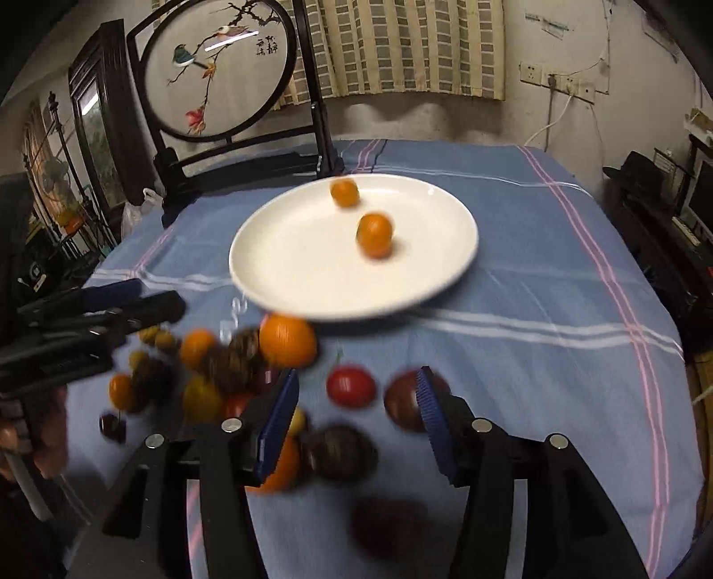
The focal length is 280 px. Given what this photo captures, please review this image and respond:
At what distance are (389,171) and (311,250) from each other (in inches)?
9.43

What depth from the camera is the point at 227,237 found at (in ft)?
1.15

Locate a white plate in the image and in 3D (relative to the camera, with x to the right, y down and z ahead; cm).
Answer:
(290, 263), at (-7.1, -4.1, 28.1)

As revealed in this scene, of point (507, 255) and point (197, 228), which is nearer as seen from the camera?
point (507, 255)

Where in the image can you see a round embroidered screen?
(219, 67)

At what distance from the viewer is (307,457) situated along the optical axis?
13.7 centimetres

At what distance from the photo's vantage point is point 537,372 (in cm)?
16.9

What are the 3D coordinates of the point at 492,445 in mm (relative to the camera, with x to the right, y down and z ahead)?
(38, 41, 64)

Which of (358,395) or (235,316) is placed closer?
(358,395)

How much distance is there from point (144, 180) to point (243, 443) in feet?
5.63

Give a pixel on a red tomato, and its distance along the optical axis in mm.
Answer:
(350, 385), 163 mm

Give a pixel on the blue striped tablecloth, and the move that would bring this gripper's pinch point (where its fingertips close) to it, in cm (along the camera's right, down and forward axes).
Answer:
(556, 290), offset (19.0, -4.9, 8.4)

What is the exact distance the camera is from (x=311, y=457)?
136 millimetres

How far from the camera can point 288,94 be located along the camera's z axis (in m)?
0.73

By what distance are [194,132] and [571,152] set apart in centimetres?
122.8

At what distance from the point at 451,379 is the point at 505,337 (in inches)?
2.36

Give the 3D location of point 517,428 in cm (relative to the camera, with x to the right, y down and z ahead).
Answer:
(10.5, 8.3, 14.5)

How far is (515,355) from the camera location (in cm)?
18.2

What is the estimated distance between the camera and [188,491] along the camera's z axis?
134 mm

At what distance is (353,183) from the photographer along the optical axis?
1.081 feet

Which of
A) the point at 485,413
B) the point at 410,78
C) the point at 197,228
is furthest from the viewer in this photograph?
the point at 410,78
